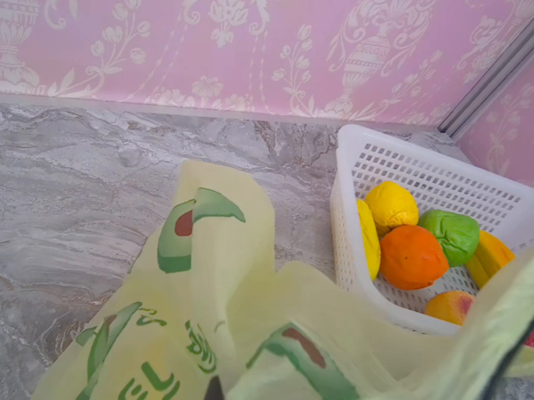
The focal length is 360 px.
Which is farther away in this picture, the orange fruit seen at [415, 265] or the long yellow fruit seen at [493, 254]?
long yellow fruit

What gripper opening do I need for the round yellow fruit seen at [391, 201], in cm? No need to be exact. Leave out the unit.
6

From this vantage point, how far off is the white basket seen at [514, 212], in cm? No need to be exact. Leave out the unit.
53

